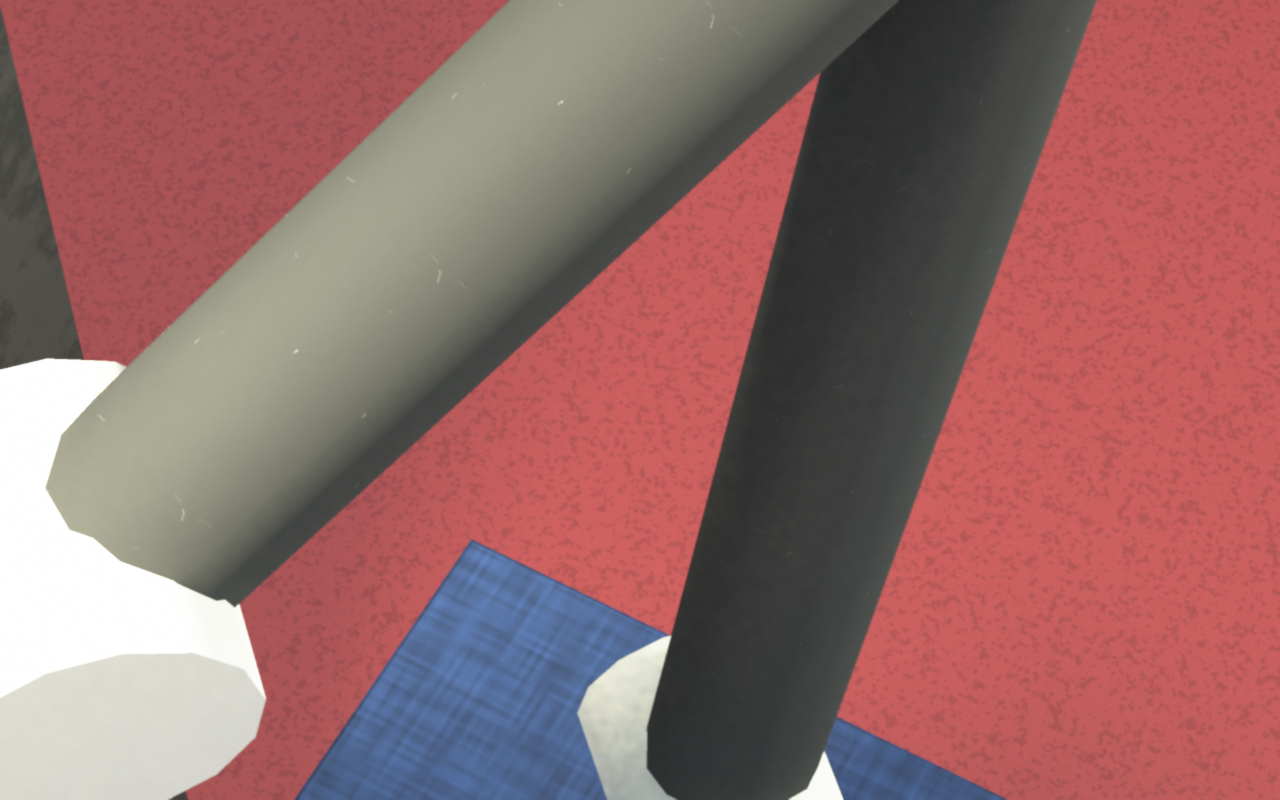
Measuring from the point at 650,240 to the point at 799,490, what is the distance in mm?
1643

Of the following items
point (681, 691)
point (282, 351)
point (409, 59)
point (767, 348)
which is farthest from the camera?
point (409, 59)

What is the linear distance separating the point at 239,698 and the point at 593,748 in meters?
0.347

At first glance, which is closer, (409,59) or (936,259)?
(936,259)

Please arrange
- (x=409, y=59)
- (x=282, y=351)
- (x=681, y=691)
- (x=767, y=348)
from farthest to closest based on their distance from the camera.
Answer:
(x=409, y=59) > (x=681, y=691) > (x=767, y=348) > (x=282, y=351)

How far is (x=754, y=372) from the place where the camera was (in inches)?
32.74

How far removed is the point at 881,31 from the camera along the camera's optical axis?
708 mm

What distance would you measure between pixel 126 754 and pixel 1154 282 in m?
1.843

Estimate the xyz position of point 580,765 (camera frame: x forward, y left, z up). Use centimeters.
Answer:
(119.9, 2.3, -14.2)

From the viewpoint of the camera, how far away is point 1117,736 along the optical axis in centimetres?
223.7

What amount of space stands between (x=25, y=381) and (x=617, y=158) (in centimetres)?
15.6

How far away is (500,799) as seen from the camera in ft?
3.906

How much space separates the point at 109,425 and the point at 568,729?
0.541 metres

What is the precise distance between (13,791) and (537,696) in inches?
20.53

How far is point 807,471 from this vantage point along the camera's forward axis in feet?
2.744

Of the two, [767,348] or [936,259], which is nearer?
[936,259]

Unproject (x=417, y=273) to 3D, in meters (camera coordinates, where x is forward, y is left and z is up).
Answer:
(0.661, 0.048, 0.027)

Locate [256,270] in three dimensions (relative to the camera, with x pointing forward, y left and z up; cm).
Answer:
(68.0, 8.5, 2.9)

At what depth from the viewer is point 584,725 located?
3.425ft

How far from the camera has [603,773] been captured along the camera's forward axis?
3.385ft

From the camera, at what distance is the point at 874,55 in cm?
71.4

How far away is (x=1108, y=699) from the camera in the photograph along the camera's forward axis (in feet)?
7.396

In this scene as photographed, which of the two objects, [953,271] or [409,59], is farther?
[409,59]
